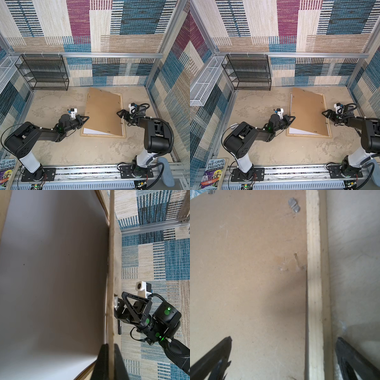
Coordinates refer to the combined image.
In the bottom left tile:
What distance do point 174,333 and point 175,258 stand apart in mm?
433

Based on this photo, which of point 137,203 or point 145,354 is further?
point 145,354

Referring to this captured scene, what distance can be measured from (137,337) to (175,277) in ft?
1.243

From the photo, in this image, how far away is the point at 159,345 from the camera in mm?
581

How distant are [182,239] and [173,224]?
9.3 centimetres

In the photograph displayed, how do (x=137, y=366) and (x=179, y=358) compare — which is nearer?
(x=179, y=358)

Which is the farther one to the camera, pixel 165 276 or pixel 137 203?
pixel 165 276

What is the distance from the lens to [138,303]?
0.323 metres

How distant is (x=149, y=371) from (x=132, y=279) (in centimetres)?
47.7

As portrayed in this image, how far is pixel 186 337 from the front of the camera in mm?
530

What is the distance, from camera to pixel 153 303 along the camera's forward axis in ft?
2.021

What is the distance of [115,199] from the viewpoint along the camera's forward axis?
0.512m

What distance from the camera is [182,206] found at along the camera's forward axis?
0.503 metres

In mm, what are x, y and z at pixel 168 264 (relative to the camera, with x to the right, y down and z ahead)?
(415, -106, 603)

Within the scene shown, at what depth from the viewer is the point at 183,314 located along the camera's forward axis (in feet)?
1.795

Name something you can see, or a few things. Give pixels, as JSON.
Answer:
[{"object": "white sheet", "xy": [48, 273]}]

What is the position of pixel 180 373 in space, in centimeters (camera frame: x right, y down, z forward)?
(42.2, 41.1, 52.9)

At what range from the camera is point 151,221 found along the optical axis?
2.053 feet
